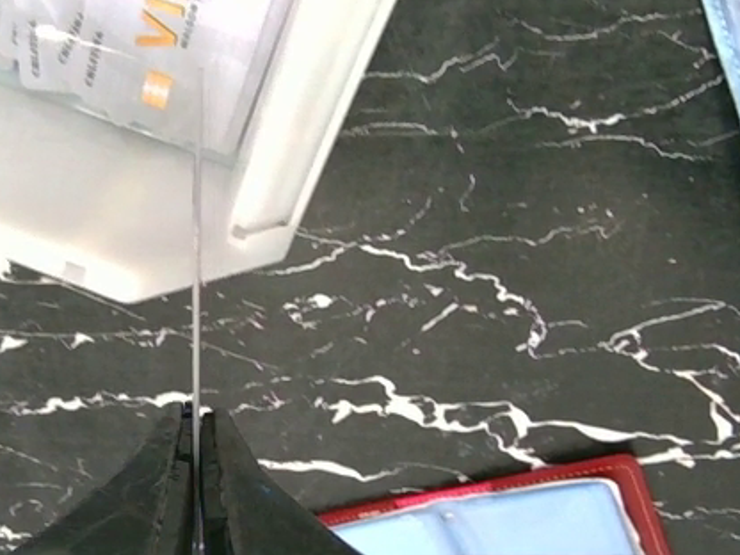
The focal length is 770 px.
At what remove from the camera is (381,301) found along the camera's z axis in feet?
0.979

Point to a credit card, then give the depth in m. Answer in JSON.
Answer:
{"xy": [194, 246], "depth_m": 0.219}

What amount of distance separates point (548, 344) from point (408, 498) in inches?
4.00

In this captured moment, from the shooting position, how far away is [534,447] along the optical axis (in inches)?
13.32

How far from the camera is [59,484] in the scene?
36.4 cm

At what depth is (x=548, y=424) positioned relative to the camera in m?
0.331

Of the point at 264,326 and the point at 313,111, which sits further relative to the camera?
the point at 264,326

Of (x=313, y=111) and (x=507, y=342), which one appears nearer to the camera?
(x=313, y=111)

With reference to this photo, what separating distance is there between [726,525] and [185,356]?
0.799ft

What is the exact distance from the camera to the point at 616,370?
1.034 ft

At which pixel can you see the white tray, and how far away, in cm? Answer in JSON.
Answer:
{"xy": [2, 228], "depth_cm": 19.1}

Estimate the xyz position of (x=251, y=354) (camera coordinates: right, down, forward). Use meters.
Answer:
(-0.049, 0.032, 0.315)

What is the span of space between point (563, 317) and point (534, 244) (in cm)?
3.4

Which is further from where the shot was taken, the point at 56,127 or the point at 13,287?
the point at 13,287

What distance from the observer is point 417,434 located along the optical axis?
0.336 metres

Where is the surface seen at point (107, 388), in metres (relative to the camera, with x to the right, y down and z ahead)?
(-0.117, 0.050, 0.328)

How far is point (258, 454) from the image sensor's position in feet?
1.136

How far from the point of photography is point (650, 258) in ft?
0.942

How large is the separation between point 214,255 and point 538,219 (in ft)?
0.378
